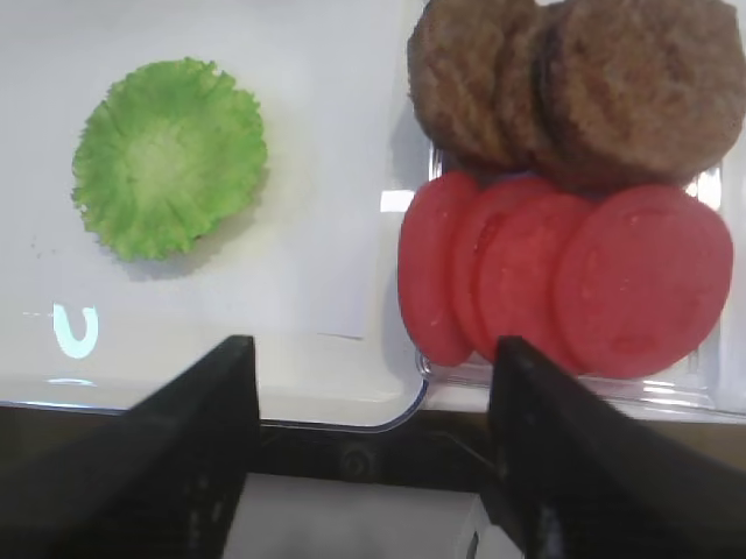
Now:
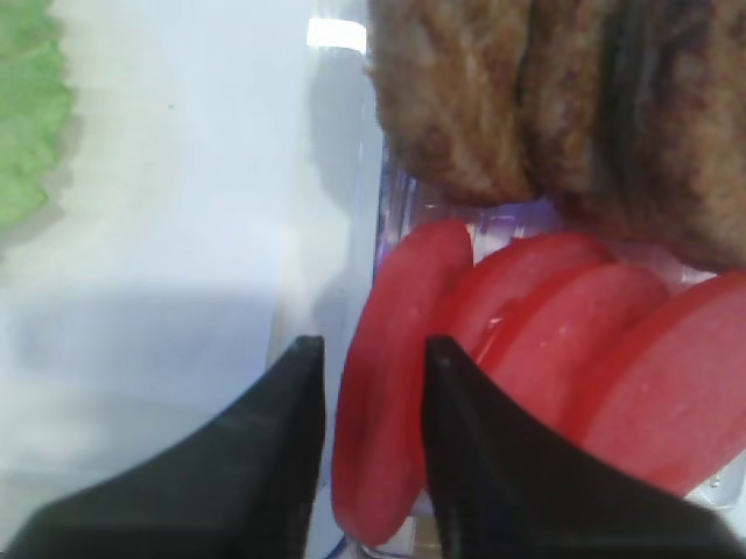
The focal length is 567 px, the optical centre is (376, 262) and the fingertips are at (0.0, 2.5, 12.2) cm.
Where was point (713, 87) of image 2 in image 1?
[570, 73]
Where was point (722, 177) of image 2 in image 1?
[586, 114]
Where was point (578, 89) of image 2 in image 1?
[520, 95]
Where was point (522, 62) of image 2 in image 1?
[494, 90]
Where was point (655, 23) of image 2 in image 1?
[543, 54]
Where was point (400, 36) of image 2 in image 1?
[421, 75]
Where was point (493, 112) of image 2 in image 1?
[477, 112]
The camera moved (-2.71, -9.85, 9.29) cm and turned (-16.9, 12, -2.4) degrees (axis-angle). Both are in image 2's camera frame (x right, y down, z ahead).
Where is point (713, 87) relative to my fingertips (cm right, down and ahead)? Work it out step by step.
Same point in image 1: (570, 73)
Lens distortion: small
With the camera's turn undone = (570, 73) rotated by (16.9, -12, 2.4) degrees = (475, -116)
Shift in x = 475 - 713 = -238 px
Pixels from centre = 475 - 376 = 99 px
Depth = (focal length · move right - pixels from centre · move ahead) / shift = (567 · (-2.71) - 99 · 9.29) / (-238) = (-1536.57 - 919.71) / (-238) = -2456.28 / (-238) = 10.3 cm
Right of the camera = (x - centre x) · depth / focal length = (713 - 376) · 10.3 / 567 = 6.1 cm
Down from the camera = (y - centre y) · depth / focal length = (87 - 262) · 10.3 / 567 = -3.2 cm
From the fingertips = (right, down, depth) - fingertips = (6.1, -3.2, 10.3) - (0.0, 2.5, 12.2) = (6.1, -5.7, -1.9) cm
Between the fingers? no
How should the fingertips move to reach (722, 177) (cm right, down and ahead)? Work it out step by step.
Same point in image 1: (586, 114)
Lens distortion: small
With the camera's turn undone = (586, 114) rotated by (16.9, -12, 2.4) degrees = (486, -63)
Shift in y = -63 - 177 = -240 px
Pixels from centre = -63 - 262 = -325 px
Depth = (focal length · move down - pixels from centre · move ahead) / shift = (567 · (-9.85) - (-325) · 9.29) / (-240) = (-5584.95 - (-3019.25)) / (-240) = -2565.7 / (-240) = 10.7 cm
Right of the camera = (x - centre x) · depth / focal length = (722 - 376) · 10.7 / 567 = 6.5 cm
Down from the camera = (y - centre y) · depth / focal length = (177 - 262) · 10.7 / 567 = -1.6 cm
From the fingertips = (right, down, depth) - fingertips = (6.5, -1.6, 10.7) - (0.0, 2.5, 12.2) = (6.5, -4.1, -1.5) cm
Between the fingers? no
